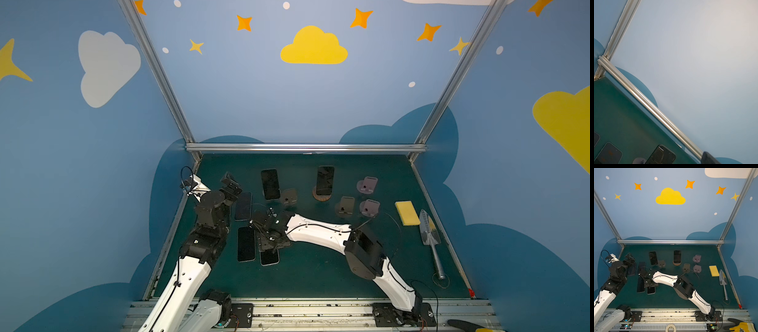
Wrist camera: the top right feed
(1) Of pixel (689,61) and pixel (600,135), which one is farther from the camera?
Solution: pixel (689,61)
(2) How far off is pixel (719,57) from pixel (689,61), in cm? A rough figure will do.
Solution: 11 cm
(3) Checking: how far is pixel (643,113) from my camera right now, in cm? A rough figure will do.
Solution: 56 cm
